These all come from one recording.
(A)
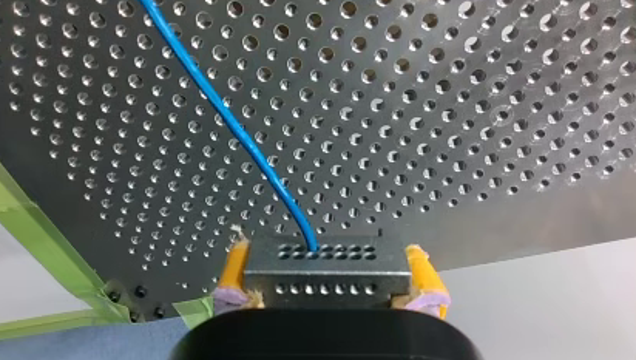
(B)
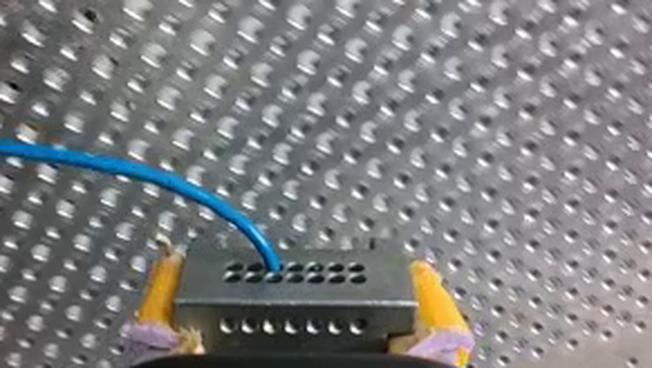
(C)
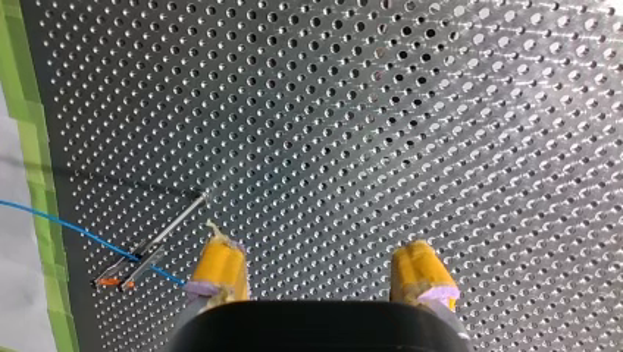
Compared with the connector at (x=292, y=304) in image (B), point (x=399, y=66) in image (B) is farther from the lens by 0.167 metres.
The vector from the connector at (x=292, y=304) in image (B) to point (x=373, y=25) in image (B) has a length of 0.182 metres.
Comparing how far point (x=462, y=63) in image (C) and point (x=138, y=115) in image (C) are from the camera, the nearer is point (x=462, y=63) in image (C).
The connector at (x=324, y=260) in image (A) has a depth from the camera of 0.116 metres.
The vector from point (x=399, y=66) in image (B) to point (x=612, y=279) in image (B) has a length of 0.181 metres.
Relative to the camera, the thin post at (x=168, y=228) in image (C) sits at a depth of 0.439 metres.
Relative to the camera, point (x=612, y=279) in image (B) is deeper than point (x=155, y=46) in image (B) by 0.107 metres.
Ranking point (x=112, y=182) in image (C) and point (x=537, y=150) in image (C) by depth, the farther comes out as point (x=112, y=182) in image (C).
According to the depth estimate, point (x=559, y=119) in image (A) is 0.288 metres from the camera.
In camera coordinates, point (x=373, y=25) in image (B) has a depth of 0.277 metres.
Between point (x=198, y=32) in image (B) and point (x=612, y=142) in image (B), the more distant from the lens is point (x=612, y=142) in image (B).
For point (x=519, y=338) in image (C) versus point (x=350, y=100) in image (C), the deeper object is point (x=519, y=338) in image (C).
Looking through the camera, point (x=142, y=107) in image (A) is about 0.307 metres away.
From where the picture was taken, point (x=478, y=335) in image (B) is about 0.383 metres away.
